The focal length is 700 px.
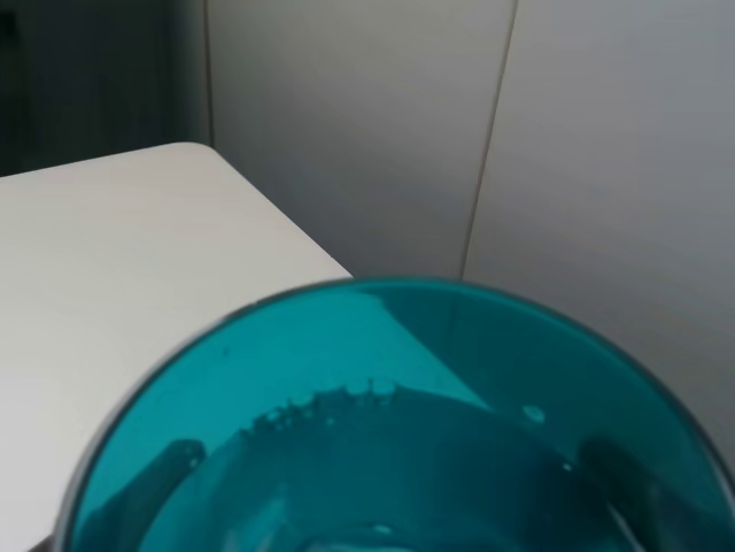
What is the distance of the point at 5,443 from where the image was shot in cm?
32.0

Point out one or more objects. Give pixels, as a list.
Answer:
- teal cup (379, 403)

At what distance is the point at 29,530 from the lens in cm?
28.9

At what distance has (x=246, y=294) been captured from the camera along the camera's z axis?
40.9 centimetres
